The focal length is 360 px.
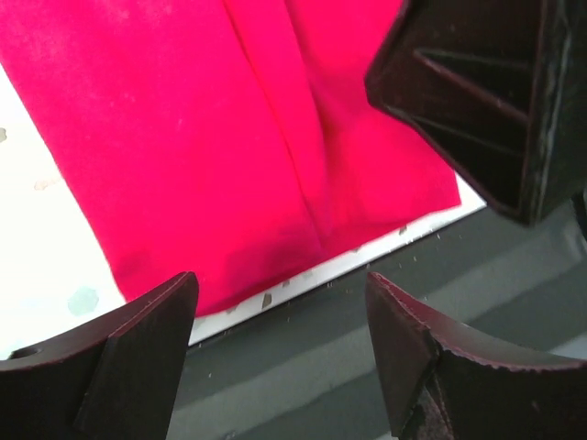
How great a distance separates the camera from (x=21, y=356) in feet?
0.23

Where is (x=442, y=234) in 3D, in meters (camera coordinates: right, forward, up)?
(0.087, 0.216, -0.007)

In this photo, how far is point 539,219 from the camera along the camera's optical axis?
7.6 cm

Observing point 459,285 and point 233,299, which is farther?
point 459,285

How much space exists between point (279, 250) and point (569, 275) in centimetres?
19.2

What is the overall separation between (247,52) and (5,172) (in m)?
0.13

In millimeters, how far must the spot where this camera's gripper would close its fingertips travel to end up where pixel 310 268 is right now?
58

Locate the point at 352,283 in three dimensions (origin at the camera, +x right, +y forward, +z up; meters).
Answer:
(0.032, 0.213, -0.036)

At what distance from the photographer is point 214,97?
17.4 cm

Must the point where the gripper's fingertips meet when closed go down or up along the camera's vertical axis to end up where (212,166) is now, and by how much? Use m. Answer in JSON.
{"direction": "up", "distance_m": 0.053}

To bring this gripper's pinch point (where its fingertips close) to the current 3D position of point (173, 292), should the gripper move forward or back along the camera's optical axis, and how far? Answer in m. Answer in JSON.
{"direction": "back", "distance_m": 0.028}

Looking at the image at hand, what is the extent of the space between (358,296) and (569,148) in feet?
0.52

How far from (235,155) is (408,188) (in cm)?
9.6

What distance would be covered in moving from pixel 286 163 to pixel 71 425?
0.13 meters

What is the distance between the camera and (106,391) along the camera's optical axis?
0.08 meters

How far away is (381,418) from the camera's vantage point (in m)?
0.23

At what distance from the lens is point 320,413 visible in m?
0.22

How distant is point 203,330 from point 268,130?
0.12 metres

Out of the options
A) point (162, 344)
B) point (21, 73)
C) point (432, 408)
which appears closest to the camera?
point (432, 408)

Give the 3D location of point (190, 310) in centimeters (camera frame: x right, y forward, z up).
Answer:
(-4.2, 13.8, -3.4)

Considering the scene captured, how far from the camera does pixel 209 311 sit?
191mm

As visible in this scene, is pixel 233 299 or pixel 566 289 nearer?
pixel 233 299

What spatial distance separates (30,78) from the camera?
0.16 meters

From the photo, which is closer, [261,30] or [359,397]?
[261,30]

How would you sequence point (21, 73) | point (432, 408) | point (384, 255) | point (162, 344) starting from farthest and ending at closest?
point (384, 255) → point (21, 73) → point (162, 344) → point (432, 408)

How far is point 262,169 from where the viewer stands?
0.18m

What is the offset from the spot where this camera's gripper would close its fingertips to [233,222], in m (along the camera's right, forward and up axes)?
(-0.026, 0.035, 0.025)
